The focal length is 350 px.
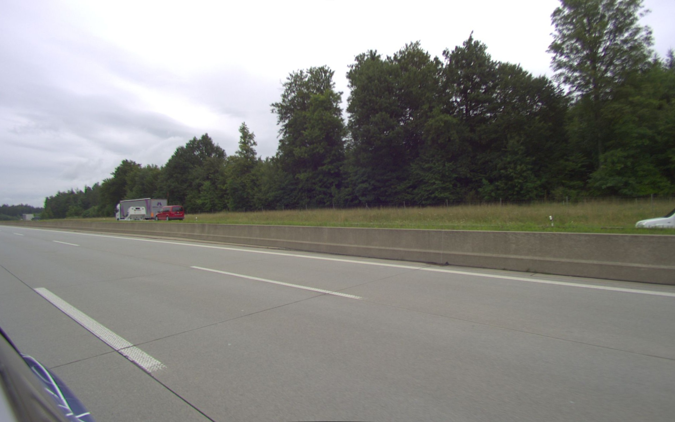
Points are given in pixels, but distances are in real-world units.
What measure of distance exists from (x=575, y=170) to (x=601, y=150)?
10.3 feet

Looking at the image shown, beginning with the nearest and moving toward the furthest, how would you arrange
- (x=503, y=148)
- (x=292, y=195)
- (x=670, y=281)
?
(x=670, y=281) → (x=503, y=148) → (x=292, y=195)

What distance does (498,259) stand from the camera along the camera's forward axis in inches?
365

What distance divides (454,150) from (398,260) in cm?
3890

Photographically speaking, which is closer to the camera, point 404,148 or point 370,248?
point 370,248

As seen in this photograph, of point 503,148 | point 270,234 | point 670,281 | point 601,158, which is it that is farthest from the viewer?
point 503,148

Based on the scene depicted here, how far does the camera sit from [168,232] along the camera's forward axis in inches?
958

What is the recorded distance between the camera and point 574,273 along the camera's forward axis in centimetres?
815

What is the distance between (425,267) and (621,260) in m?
4.19

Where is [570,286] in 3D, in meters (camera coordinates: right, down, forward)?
(4.65, 1.45, 6.85)

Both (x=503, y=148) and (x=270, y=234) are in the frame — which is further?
(x=503, y=148)

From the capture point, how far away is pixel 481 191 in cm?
4470

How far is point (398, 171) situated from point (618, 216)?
32.3m

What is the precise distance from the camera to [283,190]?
67952 millimetres

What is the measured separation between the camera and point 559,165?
40.9 meters

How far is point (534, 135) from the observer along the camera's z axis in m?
41.5

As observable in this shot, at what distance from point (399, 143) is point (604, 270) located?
42641mm

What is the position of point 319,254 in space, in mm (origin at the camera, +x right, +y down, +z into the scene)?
(-481, 1593, 12806)

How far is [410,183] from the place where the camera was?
169ft

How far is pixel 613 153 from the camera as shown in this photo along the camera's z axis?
36264 millimetres

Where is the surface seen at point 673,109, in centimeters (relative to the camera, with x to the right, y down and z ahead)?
(3700, -1054, 3802)

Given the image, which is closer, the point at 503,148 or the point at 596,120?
the point at 596,120

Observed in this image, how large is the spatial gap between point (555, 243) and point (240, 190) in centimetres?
7485
